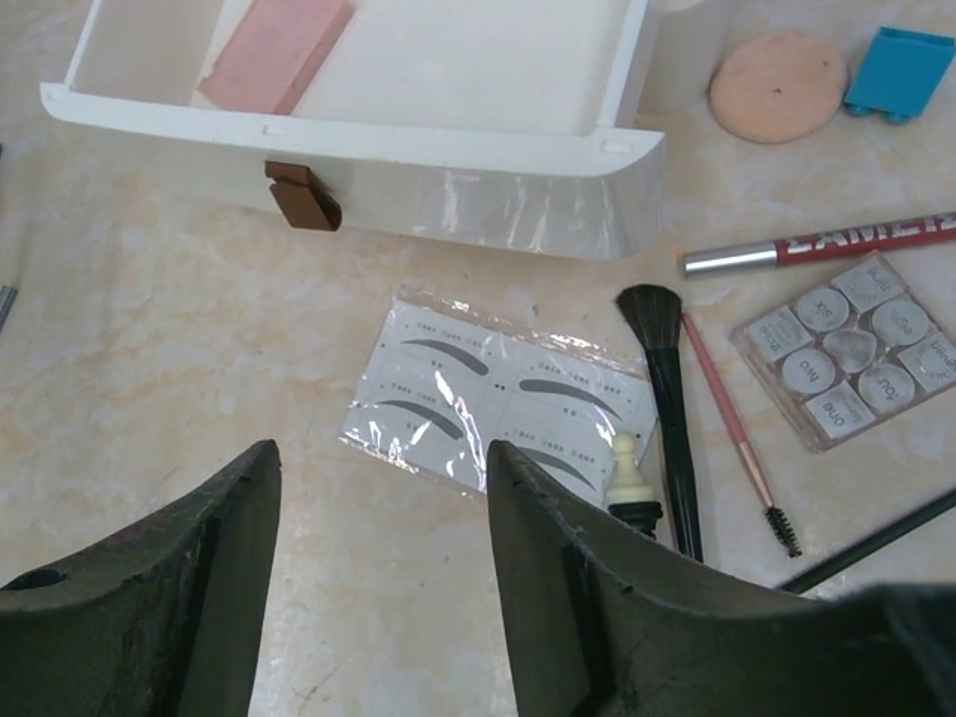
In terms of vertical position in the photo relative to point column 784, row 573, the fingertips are further up.
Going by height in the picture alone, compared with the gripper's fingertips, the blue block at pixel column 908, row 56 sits higher.
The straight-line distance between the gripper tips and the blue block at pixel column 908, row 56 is 30.5 cm.
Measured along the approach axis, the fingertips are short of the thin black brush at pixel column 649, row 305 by 14.0 cm.
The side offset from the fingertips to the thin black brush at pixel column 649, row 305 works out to 12.4 cm to the right.
